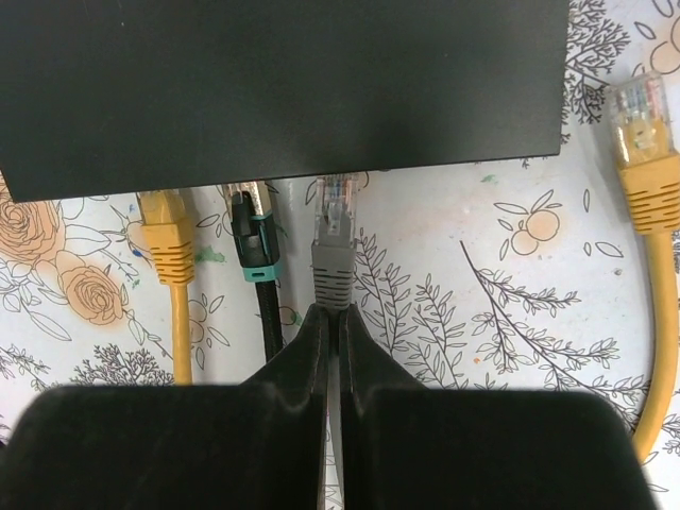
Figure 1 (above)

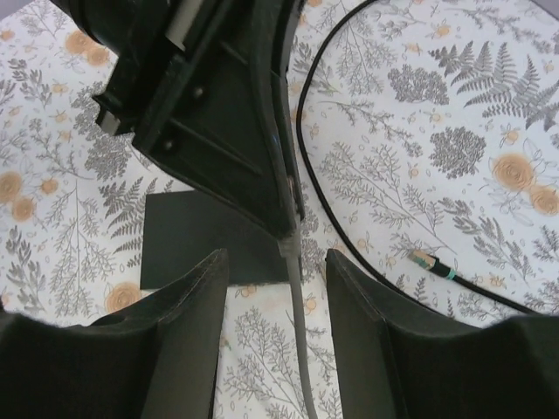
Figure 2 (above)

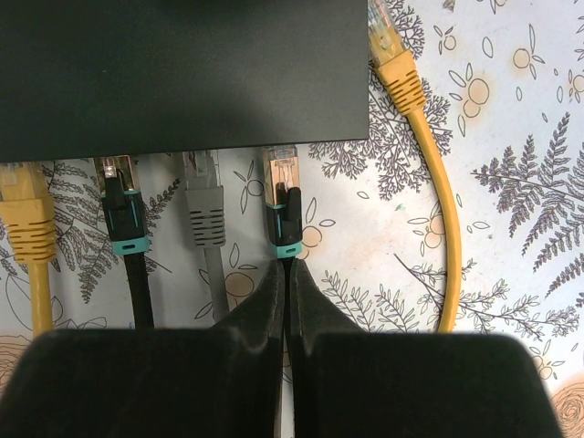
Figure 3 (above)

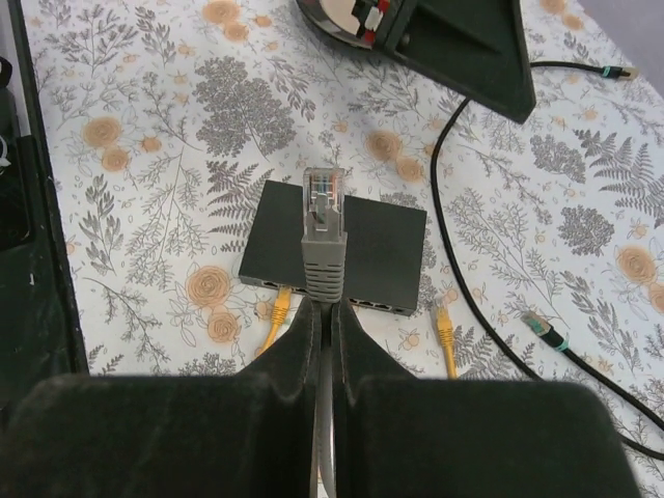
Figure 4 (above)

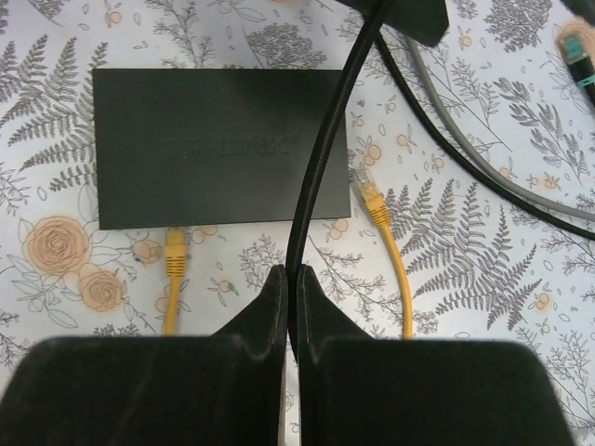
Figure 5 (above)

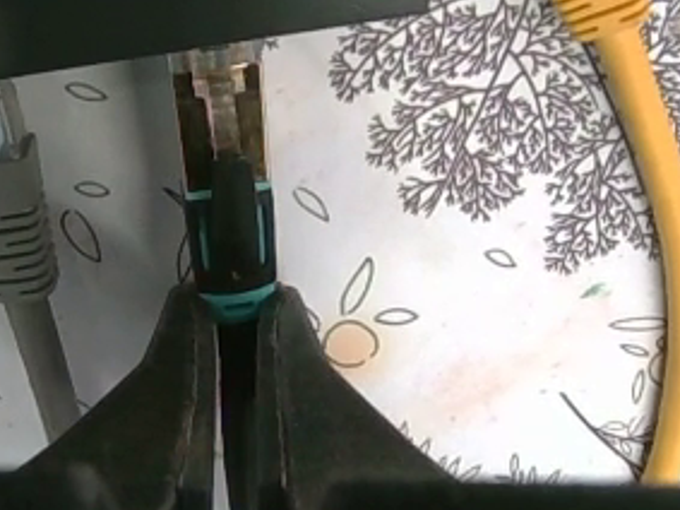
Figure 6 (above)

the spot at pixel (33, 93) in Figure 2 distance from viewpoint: 447 millimeters.
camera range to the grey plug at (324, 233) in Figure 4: 124 millimeters.
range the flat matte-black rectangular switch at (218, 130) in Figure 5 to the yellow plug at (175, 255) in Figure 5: 84 millimeters.
